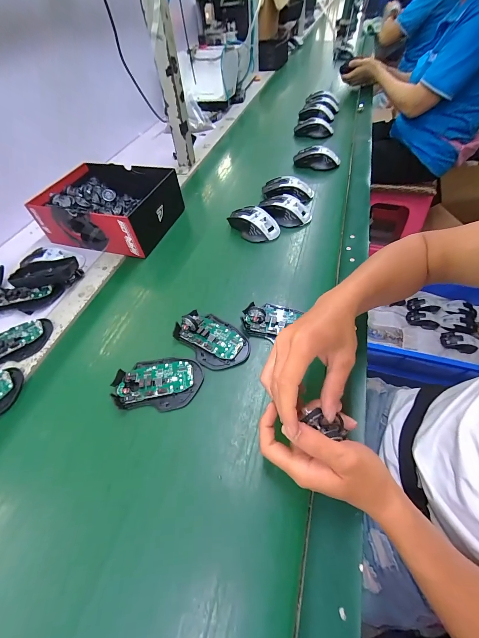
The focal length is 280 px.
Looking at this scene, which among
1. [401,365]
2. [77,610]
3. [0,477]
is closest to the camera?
[77,610]

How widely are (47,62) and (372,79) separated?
111.0cm

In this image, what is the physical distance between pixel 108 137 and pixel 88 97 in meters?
0.144

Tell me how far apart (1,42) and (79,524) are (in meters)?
1.074

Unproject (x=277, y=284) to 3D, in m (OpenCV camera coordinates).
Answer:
(0.077, -0.070, 0.571)

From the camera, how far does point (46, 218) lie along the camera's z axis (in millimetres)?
546

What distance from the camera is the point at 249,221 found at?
0.545 metres

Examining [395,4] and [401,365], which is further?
[395,4]

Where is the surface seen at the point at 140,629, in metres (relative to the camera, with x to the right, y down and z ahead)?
(-0.084, 0.265, 0.239)

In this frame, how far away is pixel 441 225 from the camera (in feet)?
4.194

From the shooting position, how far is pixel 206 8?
1.123m

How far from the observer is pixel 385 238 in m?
1.677

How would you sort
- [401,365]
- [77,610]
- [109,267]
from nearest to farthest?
1. [77,610]
2. [109,267]
3. [401,365]

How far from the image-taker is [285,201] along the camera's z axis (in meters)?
0.571

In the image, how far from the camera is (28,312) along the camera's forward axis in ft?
1.558

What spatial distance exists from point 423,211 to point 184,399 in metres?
1.277

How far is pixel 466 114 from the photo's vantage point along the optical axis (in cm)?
92.0

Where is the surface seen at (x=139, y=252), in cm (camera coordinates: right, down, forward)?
(-19.3, -12.8, 54.0)

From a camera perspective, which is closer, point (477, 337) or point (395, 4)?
point (477, 337)

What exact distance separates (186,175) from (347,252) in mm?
489

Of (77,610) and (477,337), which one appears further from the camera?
(477,337)

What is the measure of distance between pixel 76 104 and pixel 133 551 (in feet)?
3.682

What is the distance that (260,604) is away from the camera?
0.806 feet
